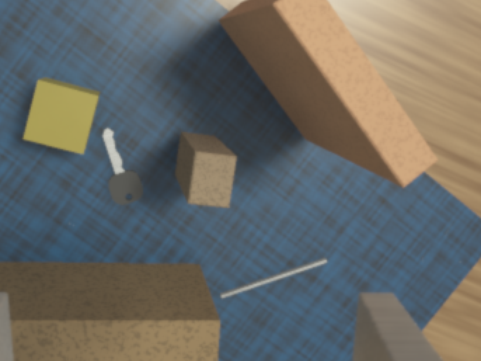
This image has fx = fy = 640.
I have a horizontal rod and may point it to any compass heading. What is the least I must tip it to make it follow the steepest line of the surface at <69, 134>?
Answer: 0 deg
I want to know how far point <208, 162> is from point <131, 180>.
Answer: 8.1 cm
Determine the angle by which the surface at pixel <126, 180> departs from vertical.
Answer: 89 deg
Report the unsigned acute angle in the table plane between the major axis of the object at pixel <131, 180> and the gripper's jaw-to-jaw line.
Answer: 73 deg
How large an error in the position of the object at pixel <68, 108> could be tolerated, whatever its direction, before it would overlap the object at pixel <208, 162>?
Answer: 5.0 cm
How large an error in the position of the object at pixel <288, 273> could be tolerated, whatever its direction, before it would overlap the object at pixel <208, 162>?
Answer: 6.9 cm
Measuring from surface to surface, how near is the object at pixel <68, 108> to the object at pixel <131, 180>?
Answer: 0.7 cm
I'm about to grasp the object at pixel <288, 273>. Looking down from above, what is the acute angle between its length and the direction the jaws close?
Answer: 17 deg
